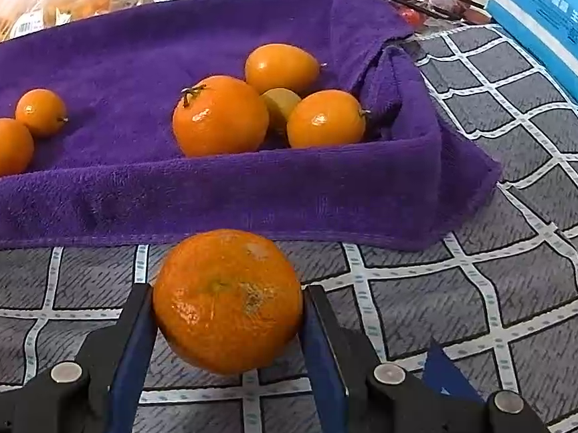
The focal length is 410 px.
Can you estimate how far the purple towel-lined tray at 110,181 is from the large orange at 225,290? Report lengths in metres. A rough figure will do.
It comes to 0.08 metres.
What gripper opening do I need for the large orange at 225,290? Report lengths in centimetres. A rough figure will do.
roughly 4 centimetres
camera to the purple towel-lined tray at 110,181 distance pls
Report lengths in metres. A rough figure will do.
It's about 0.16 metres away.
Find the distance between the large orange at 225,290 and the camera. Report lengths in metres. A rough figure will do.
That's 0.10 metres.
